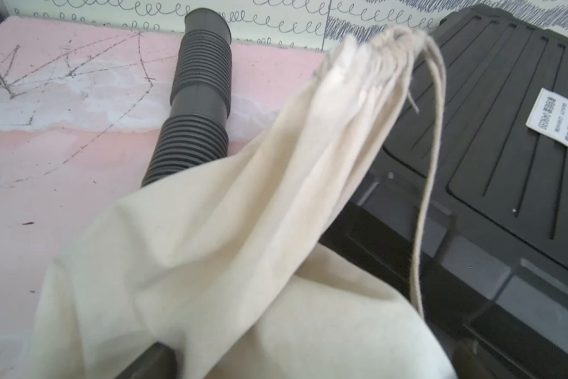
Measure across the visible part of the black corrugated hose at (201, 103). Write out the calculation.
True span ≈ 4.3 cm
Edge pixels: (170, 96), (229, 111)
Apparent span = sqrt((229 - 170)^2 + (111 - 96)^2) = 61 px
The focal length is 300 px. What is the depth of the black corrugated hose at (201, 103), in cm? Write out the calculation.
Depth = focal length * true span / apparent span = 300 * 4.3 / 61 = 21.1 cm
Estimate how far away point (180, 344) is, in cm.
8.9
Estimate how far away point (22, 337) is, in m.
0.150
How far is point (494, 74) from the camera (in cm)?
24.6
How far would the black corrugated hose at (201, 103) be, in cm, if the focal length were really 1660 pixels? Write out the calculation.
Depth = focal length * true span / apparent span = 1660 * 4.3 / 61 = 117.0 cm
